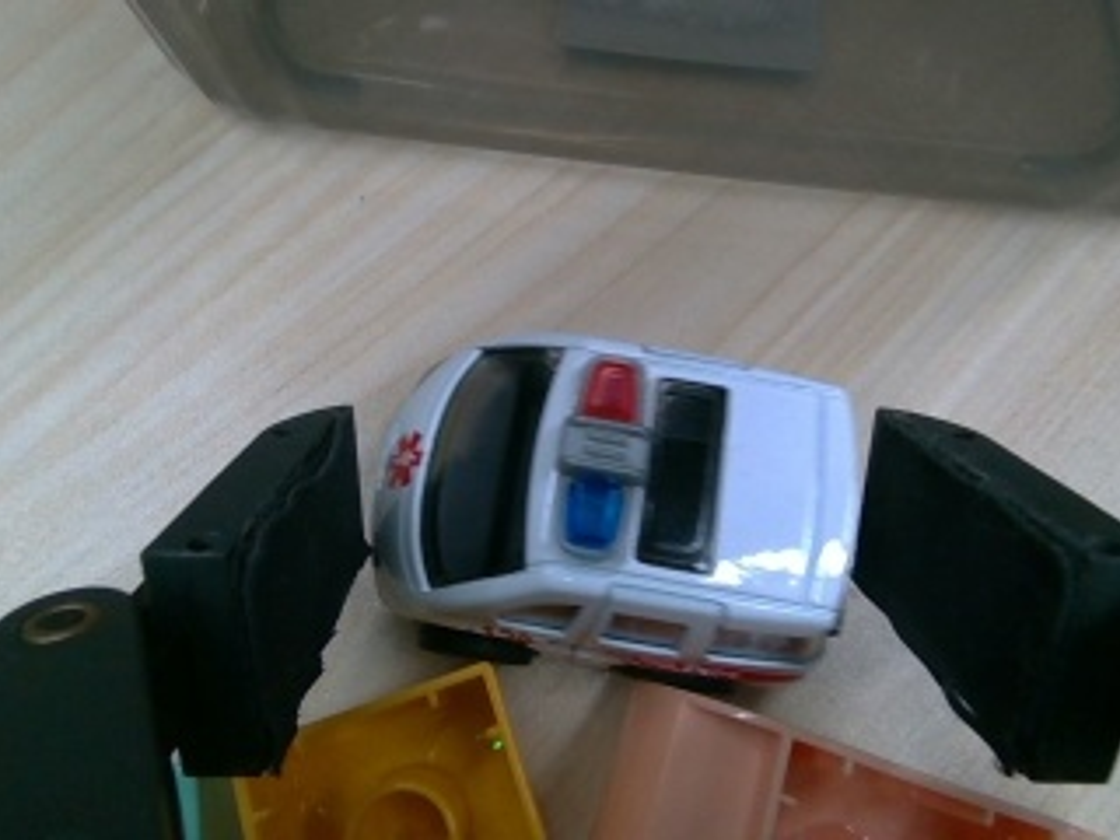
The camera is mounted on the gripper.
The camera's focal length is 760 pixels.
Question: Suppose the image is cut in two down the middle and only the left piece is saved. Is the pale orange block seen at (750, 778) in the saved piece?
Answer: no

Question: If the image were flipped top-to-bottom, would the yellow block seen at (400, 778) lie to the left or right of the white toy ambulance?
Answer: left

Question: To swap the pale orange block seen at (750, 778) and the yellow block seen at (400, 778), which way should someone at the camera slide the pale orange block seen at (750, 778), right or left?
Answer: left

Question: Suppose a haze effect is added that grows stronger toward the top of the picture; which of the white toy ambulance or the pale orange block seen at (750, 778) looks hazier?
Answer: the white toy ambulance

